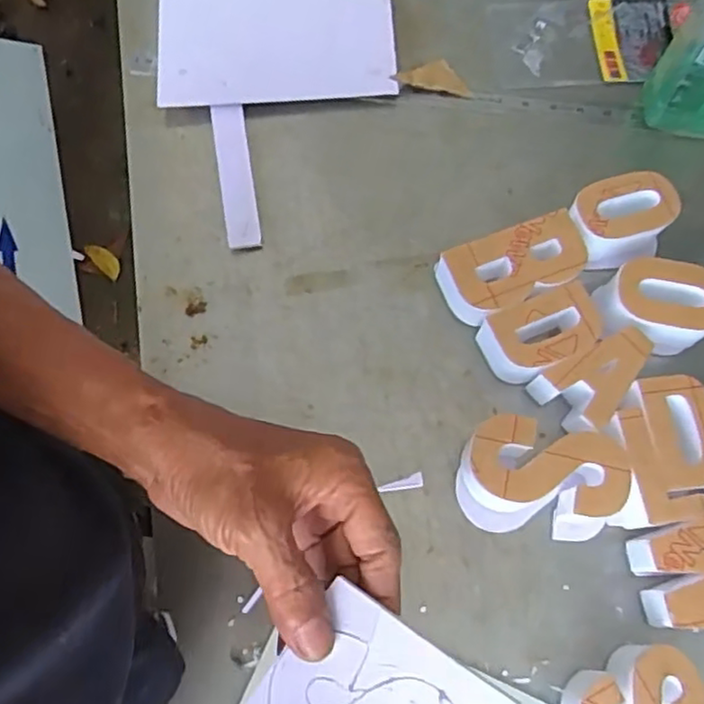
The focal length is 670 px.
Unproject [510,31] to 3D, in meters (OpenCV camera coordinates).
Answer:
(0.154, -0.310, 0.644)

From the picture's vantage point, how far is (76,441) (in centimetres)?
31.4

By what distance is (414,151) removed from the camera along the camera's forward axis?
60.9cm

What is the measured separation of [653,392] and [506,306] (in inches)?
4.93

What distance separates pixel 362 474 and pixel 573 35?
54.5cm

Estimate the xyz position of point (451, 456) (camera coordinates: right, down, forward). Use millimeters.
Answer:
(77, 82, 517)

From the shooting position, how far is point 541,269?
523 mm

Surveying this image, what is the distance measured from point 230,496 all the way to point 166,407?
0.173 feet

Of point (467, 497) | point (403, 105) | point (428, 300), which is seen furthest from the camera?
point (403, 105)

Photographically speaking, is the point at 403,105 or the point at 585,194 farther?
the point at 403,105

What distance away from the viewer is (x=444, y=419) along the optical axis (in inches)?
20.75

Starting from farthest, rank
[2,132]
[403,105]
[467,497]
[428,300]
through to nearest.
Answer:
[2,132] → [403,105] → [428,300] → [467,497]

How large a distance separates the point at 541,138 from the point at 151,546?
1.597 feet

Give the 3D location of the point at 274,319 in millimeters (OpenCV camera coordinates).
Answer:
(-64, -27, 546)

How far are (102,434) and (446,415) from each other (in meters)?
0.293

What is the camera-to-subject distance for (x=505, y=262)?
0.524 metres

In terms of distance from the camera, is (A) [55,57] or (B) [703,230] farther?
(A) [55,57]

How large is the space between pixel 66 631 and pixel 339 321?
0.318 m

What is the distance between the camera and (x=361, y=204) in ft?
1.930

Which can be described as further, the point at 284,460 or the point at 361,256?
the point at 361,256

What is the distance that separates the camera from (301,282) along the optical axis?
558mm

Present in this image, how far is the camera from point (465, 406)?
1.746 feet

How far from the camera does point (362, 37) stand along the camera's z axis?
61.5cm
